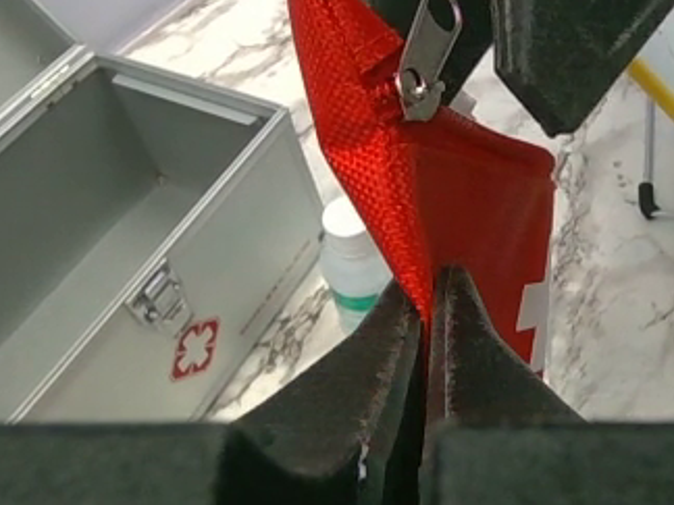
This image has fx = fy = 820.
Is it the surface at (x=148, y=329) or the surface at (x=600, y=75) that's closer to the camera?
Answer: The surface at (x=600, y=75).
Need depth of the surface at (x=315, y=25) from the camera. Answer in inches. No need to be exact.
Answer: 5 inches.
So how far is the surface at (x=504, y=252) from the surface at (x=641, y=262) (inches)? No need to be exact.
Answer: 14 inches.
